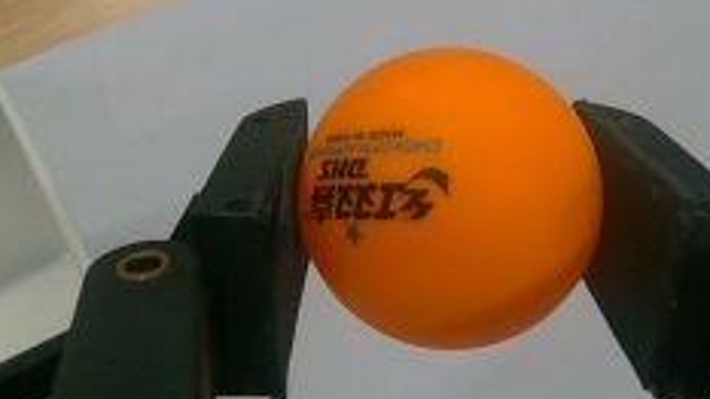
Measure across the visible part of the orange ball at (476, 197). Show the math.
True size ≈ 4.1 cm
Edges: (300, 197), (601, 197)
Size in the image = 601 - 300 = 301 px
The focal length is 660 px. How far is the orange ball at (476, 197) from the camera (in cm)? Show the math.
Depth = focal length * true size / size in the image = 660 * 4.1 / 301 = 9.0 cm
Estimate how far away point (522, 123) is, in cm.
8.6
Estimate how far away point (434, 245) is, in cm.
8.1
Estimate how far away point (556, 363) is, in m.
0.240
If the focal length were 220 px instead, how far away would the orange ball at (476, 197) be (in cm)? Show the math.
Depth = focal length * true size / size in the image = 220 * 4.1 / 301 = 3.0 cm
